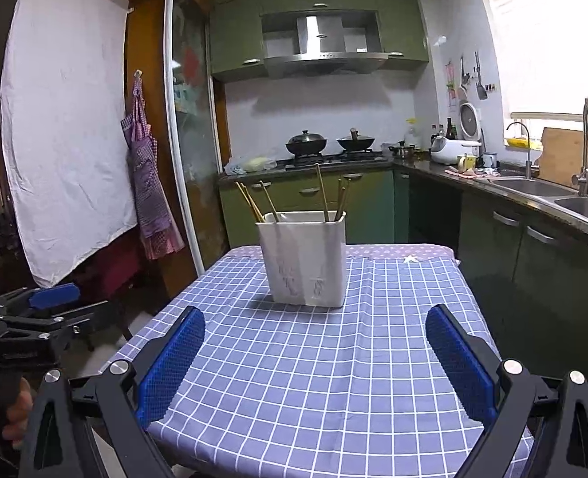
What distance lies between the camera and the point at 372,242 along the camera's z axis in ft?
6.788

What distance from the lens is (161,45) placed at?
1.105 metres

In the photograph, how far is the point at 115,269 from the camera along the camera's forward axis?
1283 mm

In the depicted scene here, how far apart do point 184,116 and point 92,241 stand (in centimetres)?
88.7

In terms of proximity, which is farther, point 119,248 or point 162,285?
point 162,285

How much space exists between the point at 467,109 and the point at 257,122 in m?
1.709

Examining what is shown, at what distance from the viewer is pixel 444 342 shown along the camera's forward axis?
8.7 centimetres

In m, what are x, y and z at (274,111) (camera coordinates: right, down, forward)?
(-0.180, -1.117, 2.217)

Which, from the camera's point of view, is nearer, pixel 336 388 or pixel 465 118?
pixel 336 388

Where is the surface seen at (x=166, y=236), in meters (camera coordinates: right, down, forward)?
(-0.720, -0.012, 1.421)

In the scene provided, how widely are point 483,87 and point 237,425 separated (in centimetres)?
201.3

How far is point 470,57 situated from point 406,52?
0.561 m

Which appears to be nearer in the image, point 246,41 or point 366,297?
point 366,297

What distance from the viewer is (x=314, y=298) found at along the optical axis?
47.0 cm

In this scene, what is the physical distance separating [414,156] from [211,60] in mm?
1805

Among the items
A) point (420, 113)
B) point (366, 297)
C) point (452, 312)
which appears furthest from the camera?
point (420, 113)

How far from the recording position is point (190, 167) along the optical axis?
1.497 meters

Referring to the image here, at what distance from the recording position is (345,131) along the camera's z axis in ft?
7.459

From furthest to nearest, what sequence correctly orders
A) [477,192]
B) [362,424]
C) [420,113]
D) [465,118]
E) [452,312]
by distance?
[420,113] → [465,118] → [477,192] → [452,312] → [362,424]

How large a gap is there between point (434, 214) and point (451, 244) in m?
0.219

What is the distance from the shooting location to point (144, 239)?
4.546ft

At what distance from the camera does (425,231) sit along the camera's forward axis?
146.0 cm

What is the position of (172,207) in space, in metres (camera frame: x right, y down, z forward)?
(-0.675, -0.170, 1.409)
